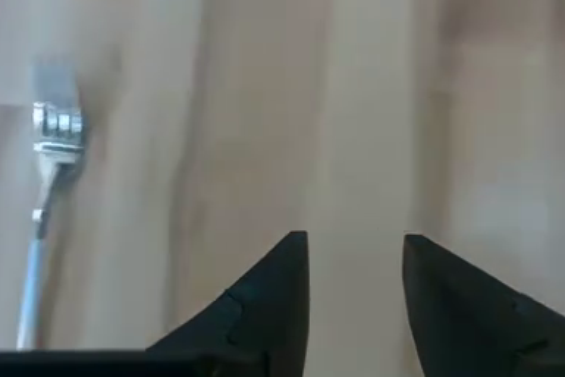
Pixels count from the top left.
<question>How far is the fork in front of your fingers, counting only the gripper's forward direction?</question>
<answer>~4.3 in</answer>
<question>Calculate the tool-frame translation, excluding approach, that aligns the gripper with the fork.</question>
<answer>left: 4.9 in / up: 0.4 in</answer>
